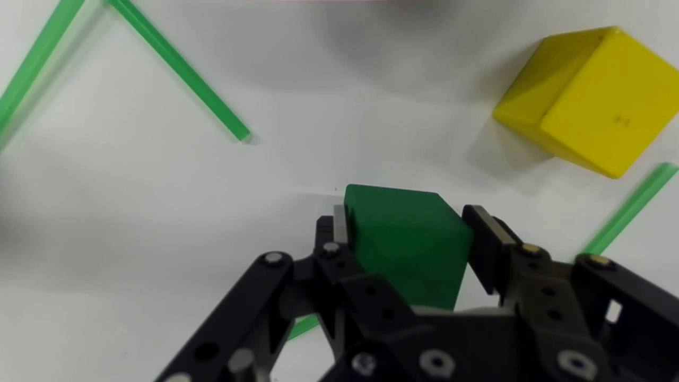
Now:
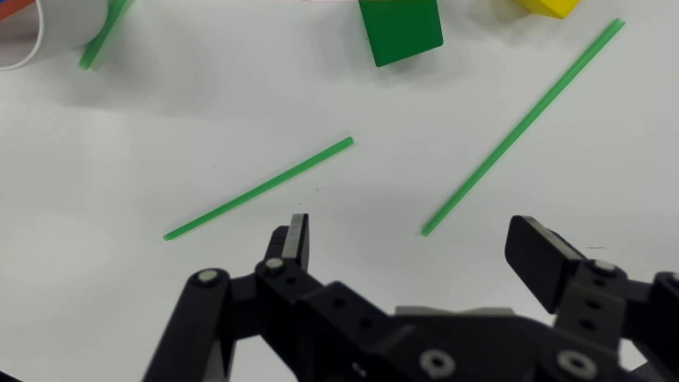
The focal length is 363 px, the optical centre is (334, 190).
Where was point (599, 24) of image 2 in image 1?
[642, 168]
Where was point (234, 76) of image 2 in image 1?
[152, 237]
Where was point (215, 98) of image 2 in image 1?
[124, 265]
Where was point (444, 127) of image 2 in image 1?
hidden
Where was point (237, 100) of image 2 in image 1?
[157, 267]
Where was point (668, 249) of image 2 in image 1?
out of view
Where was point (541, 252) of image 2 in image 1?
on the gripper
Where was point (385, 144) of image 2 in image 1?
hidden
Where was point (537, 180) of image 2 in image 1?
hidden
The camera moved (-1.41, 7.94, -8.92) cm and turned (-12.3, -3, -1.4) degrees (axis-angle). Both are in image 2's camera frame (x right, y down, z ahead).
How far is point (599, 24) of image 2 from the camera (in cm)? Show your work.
Match in image 1: (642, 168)
Lens distortion: small
Corrected for the turn = (642, 168) rotated by (12.3, 3, 1.4) degrees = (690, 93)
Disparity in x = 690 - 599 = 91 px
Pixels from centre = 690 - 334 = 356 px
Depth = (focal length · move right - pixels from centre · move ahead) / disparity = (363 · (-1.41) - 356 · (-8.92)) / 91 = (-511.83 - (-3175.52)) / 91 = 2663.69 / 91 = 29.3 cm
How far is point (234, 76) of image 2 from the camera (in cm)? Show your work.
Match in image 1: (152, 237)
Lens distortion: small
Corrected for the turn = (152, 237) rotated by (12.3, 3, 1.4) degrees = (176, 154)
Disparity in y = 154 - 76 = 78 px
Pixels from centre = 154 - 190 = -36 px
Depth = (focal length · move down - pixels from centre · move ahead) / disparity = (363 · 7.94 - (-36) · (-8.92)) / 78 = (2882.22 - 321.12) / 78 = 2561.1 / 78 = 32.8 cm
